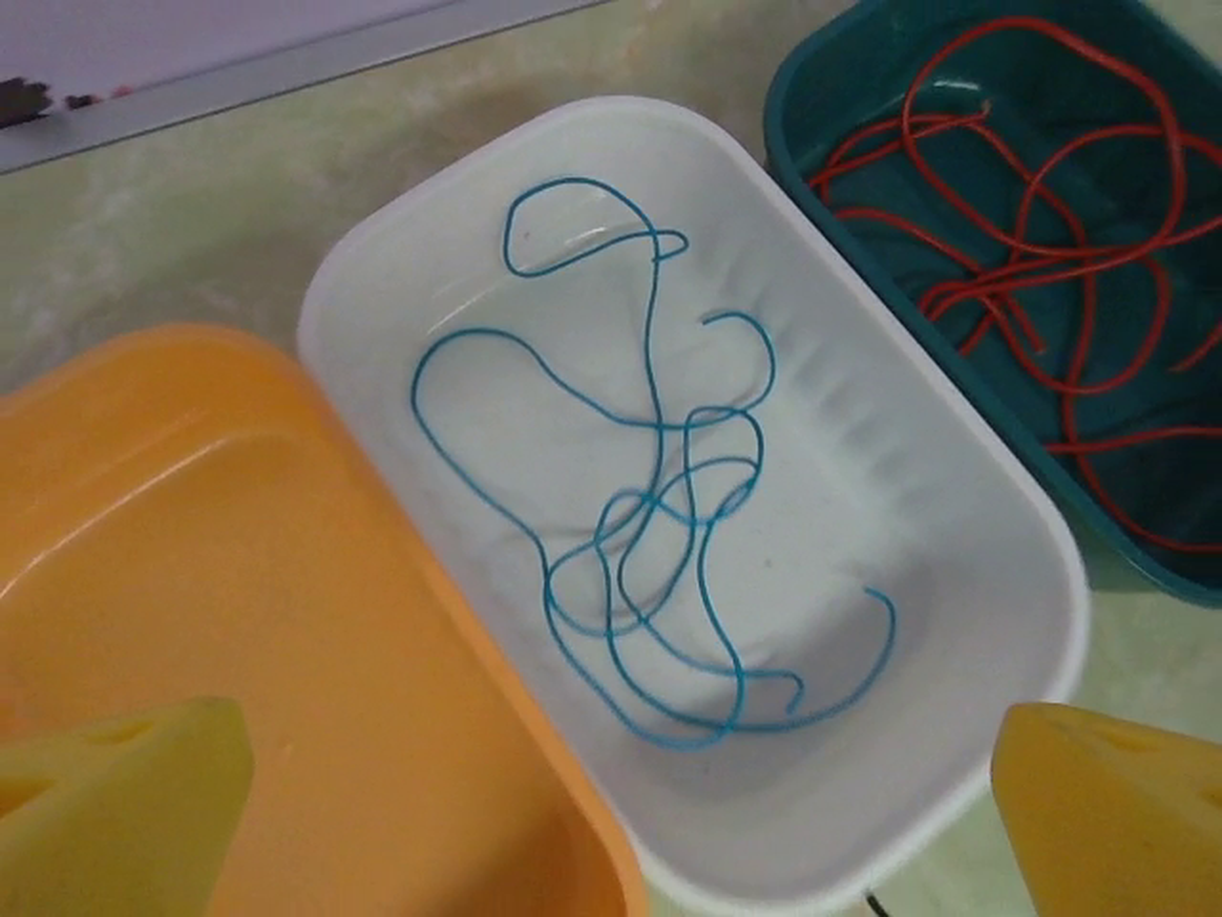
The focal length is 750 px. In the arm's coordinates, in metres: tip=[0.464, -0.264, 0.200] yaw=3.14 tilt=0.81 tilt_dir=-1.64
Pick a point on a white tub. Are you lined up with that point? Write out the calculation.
White tub: pixel (382, 249)
Spot straight below the gripper: (586, 687)
Gap right in the image ≈ -0.071 m
Gap up in the image ≈ 0.136 m
Image right, in the arm's axes = (cos(yaw), sin(yaw)) = (cos(3.14), sin(3.14)) = (-1.000, 0.002)
Image up, in the arm's axes = (-sin(yaw), cos(yaw)) = (-0.002, -1.000)
Move = gap right × image right + gap up × image up = -0.071 × (-1.000, 0.002) + 0.136 × (-0.002, -1.000) = (0.071, -0.136) m
Goal = tip + move = (0.464, -0.264) + (0.071, -0.136) = (0.535, -0.400) m
Length of the move = √(0.071² + (-0.136)²) = 0.153 m
Lined up (within 0.02 m)? 0.153 ≥ 0.02, so no
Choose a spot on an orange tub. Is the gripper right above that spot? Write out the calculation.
Orange tub: pixel (191, 574)
Spot straight below the gripper: (586, 687)
Gap right in the image ≈ -0.141 m
Gap up in the image ≈ 0.036 m
Image right, in the arm's axes = (cos(yaw), sin(yaw)) = (cos(3.14), sin(3.14)) = (-1.000, 0.002)
Image up, in the arm's axes = (-sin(yaw), cos(yaw)) = (-0.002, -1.000)
Move = gap right × image right + gap up × image up = -0.141 × (-1.000, 0.002) + 0.036 × (-0.002, -1.000) = (0.141, -0.036) m
Goal = tip + move = (0.464, -0.264) + (0.141, -0.036) = (0.605, -0.300) m
Length of the move = √(0.141² + (-0.036)²) = 0.146 m
Lined up (within 0.02 m)? 0.146 ≥ 0.02, so no
